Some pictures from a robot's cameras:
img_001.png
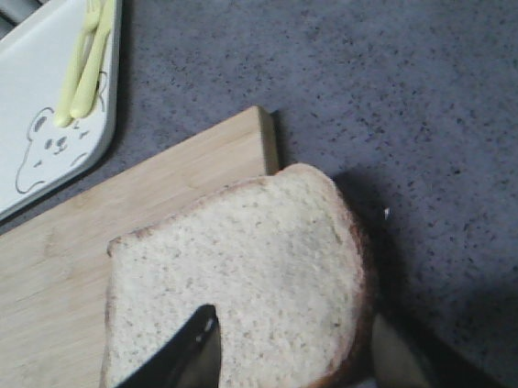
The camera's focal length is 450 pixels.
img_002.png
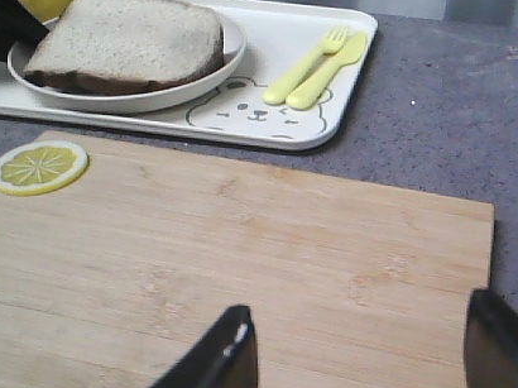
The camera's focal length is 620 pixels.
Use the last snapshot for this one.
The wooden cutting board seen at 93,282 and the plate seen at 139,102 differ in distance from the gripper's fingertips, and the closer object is the wooden cutting board.
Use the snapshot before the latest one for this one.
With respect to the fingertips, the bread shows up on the left side of the frame.
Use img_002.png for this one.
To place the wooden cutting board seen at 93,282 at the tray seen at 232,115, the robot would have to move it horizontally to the right in the image.
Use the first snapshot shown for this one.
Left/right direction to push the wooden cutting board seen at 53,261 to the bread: right.
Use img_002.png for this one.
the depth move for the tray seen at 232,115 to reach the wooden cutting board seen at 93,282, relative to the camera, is closer
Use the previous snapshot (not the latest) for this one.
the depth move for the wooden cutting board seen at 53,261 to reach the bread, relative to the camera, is closer
